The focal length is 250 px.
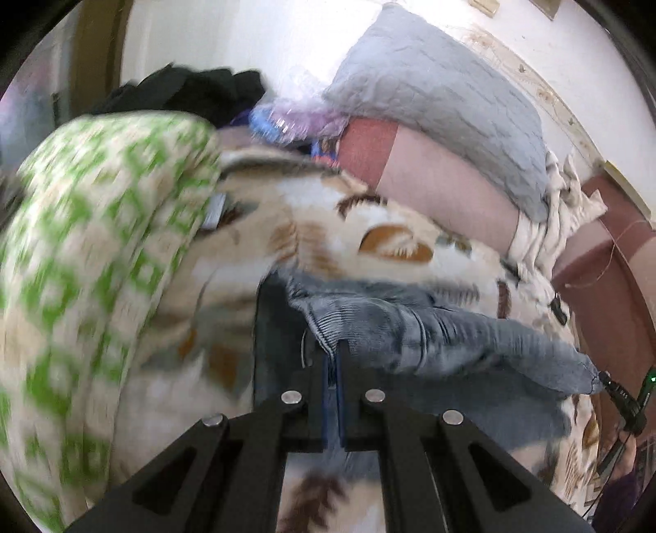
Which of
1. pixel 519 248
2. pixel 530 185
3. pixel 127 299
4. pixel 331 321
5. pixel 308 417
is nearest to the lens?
pixel 308 417

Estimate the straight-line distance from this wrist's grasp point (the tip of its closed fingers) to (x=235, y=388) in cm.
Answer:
13.7

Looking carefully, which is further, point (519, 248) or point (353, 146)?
point (519, 248)

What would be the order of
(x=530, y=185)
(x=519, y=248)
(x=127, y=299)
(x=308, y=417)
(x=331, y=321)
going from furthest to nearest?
(x=519, y=248)
(x=530, y=185)
(x=127, y=299)
(x=331, y=321)
(x=308, y=417)

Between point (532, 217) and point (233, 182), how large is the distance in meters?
0.739

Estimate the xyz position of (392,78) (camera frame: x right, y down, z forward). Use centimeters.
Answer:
(12.9, -40.1, 36.0)

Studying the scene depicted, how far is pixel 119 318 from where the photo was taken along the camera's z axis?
16.3 centimetres

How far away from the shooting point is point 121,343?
0.158 metres

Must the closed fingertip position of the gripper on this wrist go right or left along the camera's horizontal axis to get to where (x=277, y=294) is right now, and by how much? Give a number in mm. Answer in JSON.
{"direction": "left", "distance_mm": 30}

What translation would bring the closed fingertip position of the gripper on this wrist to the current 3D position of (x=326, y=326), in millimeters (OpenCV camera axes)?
(0, -12, -6)

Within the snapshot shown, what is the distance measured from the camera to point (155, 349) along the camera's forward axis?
20.3 centimetres

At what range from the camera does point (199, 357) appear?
219 millimetres

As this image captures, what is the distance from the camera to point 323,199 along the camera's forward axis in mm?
450

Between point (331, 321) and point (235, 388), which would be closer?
point (331, 321)

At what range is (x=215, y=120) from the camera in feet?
1.414

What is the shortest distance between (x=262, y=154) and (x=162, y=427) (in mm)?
411

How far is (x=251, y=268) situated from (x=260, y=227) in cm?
7.6

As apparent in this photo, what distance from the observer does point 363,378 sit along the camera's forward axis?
0.285ft

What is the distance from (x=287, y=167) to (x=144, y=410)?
418 mm

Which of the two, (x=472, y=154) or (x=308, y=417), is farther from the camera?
(x=472, y=154)

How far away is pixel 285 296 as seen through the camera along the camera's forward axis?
14.8 centimetres

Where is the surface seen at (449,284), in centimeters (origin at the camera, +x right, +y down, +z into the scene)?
(23.0, 0.4, 43.2)

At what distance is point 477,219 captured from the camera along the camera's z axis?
0.539 m

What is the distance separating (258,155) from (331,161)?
189mm

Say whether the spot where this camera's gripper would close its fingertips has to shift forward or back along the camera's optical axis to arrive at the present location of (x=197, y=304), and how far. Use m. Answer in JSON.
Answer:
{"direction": "forward", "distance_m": 0.121}

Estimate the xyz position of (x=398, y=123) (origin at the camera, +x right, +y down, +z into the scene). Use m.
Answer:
(0.158, -0.349, 0.457)

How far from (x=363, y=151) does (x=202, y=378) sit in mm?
509
